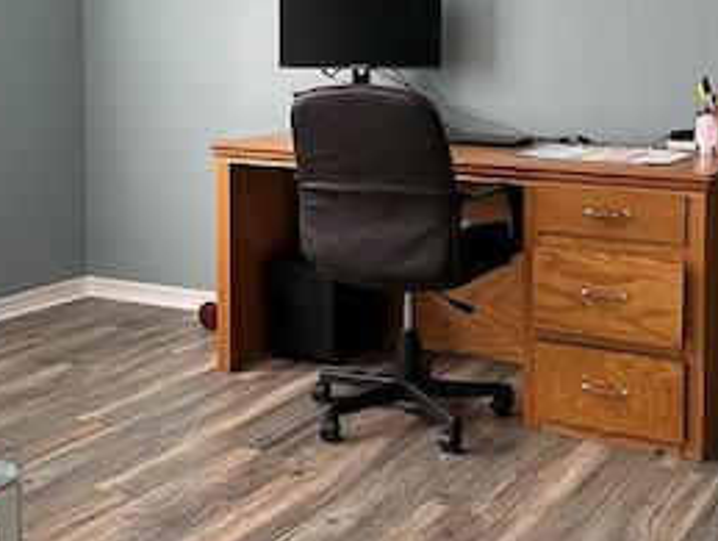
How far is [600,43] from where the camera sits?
396 centimetres

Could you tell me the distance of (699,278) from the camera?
10.7 feet

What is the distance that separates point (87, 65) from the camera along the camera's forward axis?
4.98 metres

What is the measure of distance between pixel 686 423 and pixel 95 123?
272 centimetres

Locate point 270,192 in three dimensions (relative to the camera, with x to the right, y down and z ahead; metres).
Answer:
(-0.30, -0.27, 4.25)

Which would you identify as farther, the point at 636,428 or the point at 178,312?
the point at 178,312

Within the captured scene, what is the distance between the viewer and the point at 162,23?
4.78 metres

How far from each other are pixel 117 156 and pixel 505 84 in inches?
66.4

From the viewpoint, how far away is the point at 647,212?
3.30m

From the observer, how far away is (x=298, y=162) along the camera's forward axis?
11.1 ft

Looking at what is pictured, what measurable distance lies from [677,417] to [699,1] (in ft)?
4.25

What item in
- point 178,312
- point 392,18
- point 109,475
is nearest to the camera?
point 109,475

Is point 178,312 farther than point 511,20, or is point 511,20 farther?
point 178,312

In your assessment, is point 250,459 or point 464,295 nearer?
point 250,459

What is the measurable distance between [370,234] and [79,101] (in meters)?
2.11

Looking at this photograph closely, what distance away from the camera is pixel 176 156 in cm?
484

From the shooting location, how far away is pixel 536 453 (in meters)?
3.40

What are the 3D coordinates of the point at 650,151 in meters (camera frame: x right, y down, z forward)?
(0.86, -0.36, 3.72)

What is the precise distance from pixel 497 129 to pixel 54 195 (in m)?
1.84

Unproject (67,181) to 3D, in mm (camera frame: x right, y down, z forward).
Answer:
(-1173, -359, 4978)

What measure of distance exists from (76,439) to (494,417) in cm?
118

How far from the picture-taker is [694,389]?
3.32 meters

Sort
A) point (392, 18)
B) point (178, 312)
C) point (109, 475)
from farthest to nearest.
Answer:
point (178, 312)
point (392, 18)
point (109, 475)
